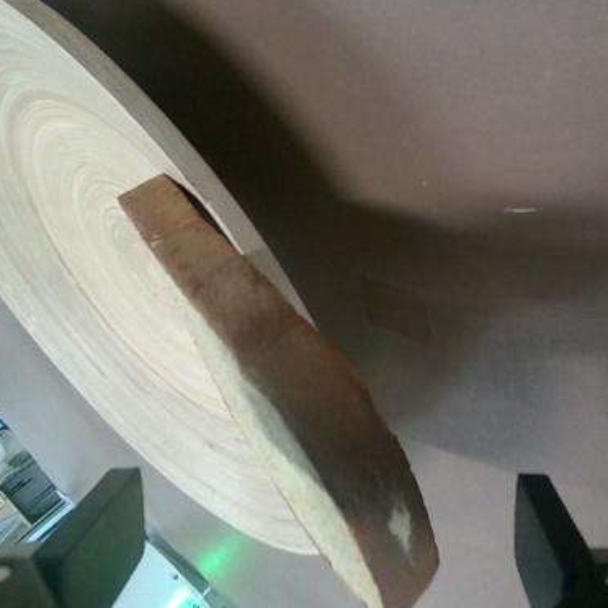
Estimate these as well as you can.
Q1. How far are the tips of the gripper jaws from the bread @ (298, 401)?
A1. I'd put it at 3.3 centimetres.

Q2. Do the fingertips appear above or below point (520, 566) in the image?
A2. In the image, the fingertips are above point (520, 566).

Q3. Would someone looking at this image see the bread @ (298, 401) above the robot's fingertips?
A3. Yes.

